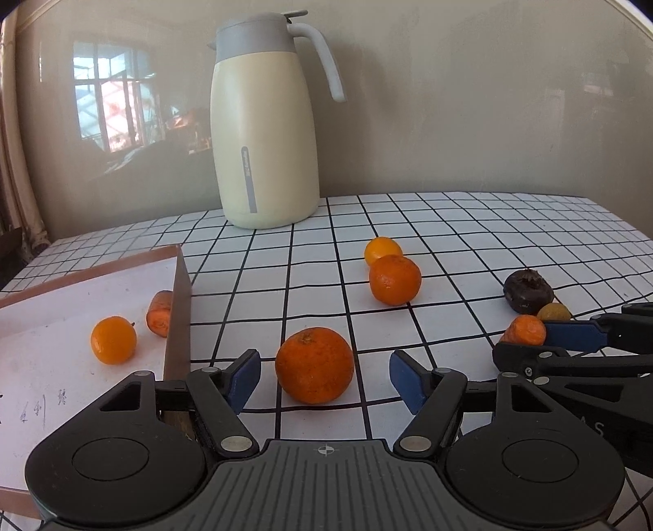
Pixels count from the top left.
Looking at the picture, what's the actual width of the mandarin? Measure in mm. Number only.
42
What's the z-distance of the mandarin from the camera? Measure in mm. Number only.
148
